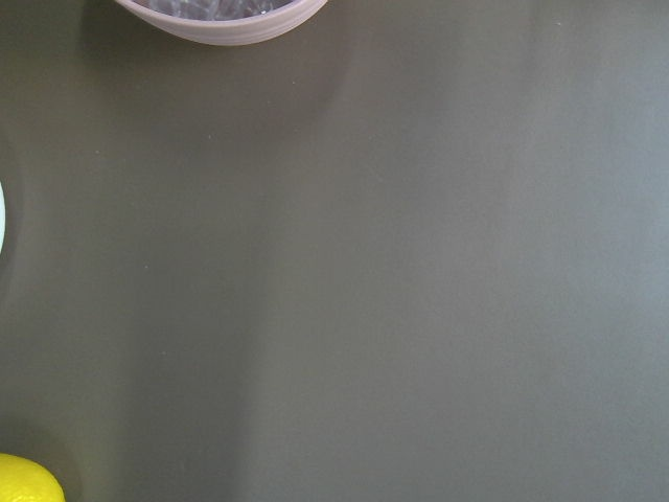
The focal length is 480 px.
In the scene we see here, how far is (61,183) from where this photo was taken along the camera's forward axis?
355mm

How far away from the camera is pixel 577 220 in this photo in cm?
37.0

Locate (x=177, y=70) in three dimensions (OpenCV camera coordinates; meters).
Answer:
(-0.118, -0.134, 0.361)

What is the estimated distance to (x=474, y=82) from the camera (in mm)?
370

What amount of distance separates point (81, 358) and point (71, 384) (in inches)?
0.78

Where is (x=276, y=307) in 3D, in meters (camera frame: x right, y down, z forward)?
(-0.044, 0.043, 0.358)

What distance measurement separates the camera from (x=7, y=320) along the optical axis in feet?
1.149

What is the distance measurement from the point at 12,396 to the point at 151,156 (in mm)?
201

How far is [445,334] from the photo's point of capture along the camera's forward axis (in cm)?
36.2

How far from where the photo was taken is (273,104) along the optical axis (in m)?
0.363

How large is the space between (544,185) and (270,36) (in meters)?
0.228

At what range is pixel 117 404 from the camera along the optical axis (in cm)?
35.1

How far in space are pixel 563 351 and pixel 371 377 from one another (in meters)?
0.147

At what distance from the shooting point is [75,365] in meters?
0.351

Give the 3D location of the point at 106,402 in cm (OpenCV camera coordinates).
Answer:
(-16.7, 11.1, 35.1)

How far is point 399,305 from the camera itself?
0.362m

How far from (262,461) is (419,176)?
0.241 metres

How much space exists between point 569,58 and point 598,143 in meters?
0.070
